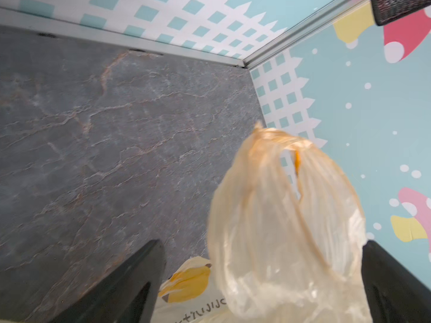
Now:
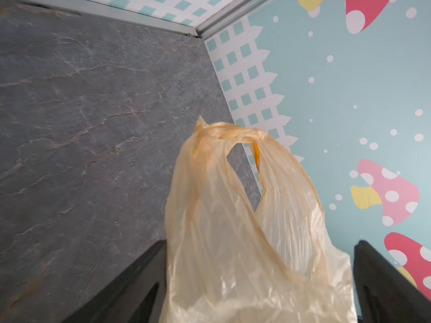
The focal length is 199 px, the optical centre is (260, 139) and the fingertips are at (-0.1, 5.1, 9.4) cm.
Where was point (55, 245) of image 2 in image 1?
[135, 230]
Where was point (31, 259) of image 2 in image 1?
[120, 238]
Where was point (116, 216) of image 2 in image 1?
[176, 215]
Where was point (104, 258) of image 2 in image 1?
[165, 248]
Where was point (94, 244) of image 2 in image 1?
[159, 235]
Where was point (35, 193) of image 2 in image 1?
[127, 188]
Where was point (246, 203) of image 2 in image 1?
[293, 200]
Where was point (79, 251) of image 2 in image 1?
[149, 239]
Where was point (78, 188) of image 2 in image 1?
[153, 187]
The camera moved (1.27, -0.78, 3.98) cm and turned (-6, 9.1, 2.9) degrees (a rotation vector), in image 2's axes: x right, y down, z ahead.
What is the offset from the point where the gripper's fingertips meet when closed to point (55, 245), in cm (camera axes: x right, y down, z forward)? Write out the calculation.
Same point in image 1: (135, 230)
Lens distortion: small
With the camera's turn undone = (135, 230) rotated by (6, -9.1, -2.9) degrees = (98, 222)
Shift in x = 98 - 55 = 43 px
Pixels from centre = 98 - 260 = -162 px
Depth = (focal length × move right - pixels from centre × move ahead) / shift = (199 × 1.27 - (-162) × 3.98) / 43 = (252.73 - (-644.76)) / 43 = 897.49 / 43 = 20.9 cm
Right of the camera ≈ -21.6 cm
Down from the camera ≈ 10.4 cm
From the fingertips = (right, down, depth) - fingertips = (-21.6, 10.4, 20.9) - (-0.1, 5.1, 9.4) = (-21.5, 5.3, 11.5) cm
Is that point where the fingertips would close? no
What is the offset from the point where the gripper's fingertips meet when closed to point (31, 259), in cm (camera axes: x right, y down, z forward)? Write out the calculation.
Same point in image 1: (120, 238)
Lens distortion: small
With the camera's turn undone = (120, 238) rotated by (6, -9.1, -2.9) degrees = (81, 232)
Shift in x = 81 - 31 = 50 px
Pixels from centre = 81 - 260 = -179 px
Depth = (focal length × move right - pixels from centre × move ahead) / shift = (199 × 1.27 - (-179) × 3.98) / 50 = (252.73 - (-712.42)) / 50 = 965.15 / 50 = 19.3 cm
Right of the camera ≈ -22.3 cm
Down from the camera ≈ 10.9 cm
From the fingertips = (right, down, depth) - fingertips = (-22.3, 10.9, 19.3) - (-0.1, 5.1, 9.4) = (-22.2, 5.8, 9.9) cm
Is that point where the fingertips would close? no
